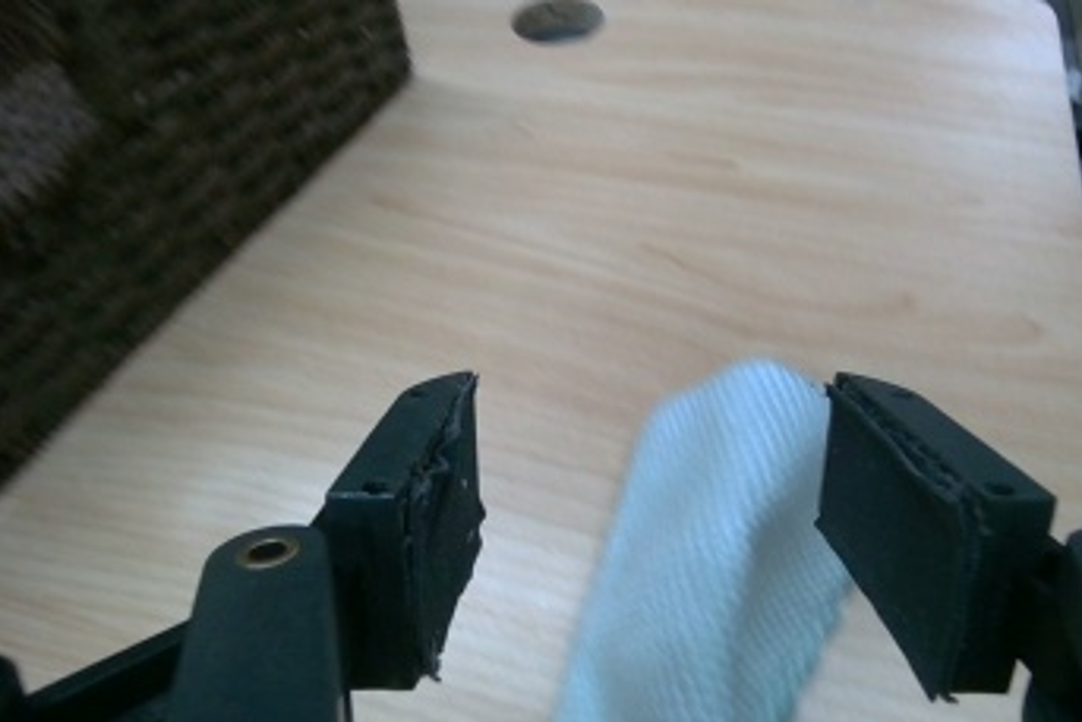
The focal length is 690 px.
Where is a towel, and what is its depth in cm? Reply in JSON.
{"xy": [698, 581], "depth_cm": 16.3}
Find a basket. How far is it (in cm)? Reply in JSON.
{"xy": [159, 143], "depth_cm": 23.2}
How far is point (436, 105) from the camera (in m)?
0.323
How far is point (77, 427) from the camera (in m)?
0.228
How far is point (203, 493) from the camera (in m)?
0.211
